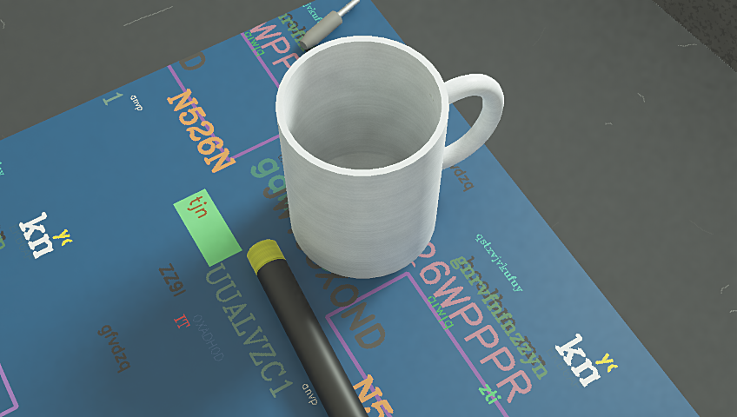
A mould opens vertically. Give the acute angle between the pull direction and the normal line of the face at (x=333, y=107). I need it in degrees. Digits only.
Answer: 90
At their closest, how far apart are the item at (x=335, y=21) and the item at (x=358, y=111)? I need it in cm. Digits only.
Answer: 7.2
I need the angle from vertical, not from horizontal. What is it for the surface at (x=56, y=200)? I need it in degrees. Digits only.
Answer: 90
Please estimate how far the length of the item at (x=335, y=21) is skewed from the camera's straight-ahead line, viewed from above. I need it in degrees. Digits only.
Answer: 42
